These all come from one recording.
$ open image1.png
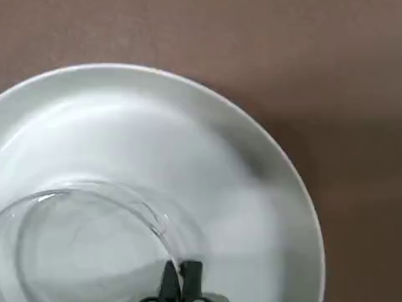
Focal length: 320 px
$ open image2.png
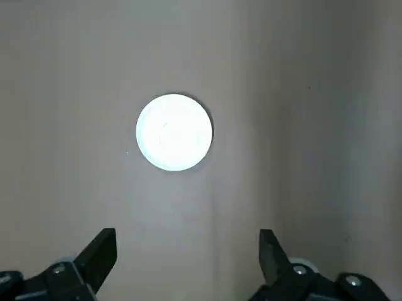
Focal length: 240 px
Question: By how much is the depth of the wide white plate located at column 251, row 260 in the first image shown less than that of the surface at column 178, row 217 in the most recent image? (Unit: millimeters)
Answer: 488mm.

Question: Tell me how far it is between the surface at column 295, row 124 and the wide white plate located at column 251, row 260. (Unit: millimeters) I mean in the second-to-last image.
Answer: 65mm.

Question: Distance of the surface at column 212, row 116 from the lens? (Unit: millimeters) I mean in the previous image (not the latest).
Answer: 137mm.

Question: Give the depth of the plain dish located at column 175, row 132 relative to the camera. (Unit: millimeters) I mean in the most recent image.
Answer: 595mm.

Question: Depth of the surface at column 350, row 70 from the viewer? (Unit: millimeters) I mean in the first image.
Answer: 140mm.

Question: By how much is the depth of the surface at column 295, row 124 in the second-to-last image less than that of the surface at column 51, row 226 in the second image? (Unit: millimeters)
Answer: 509mm.

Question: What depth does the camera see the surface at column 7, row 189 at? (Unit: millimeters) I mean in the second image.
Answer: 645mm.

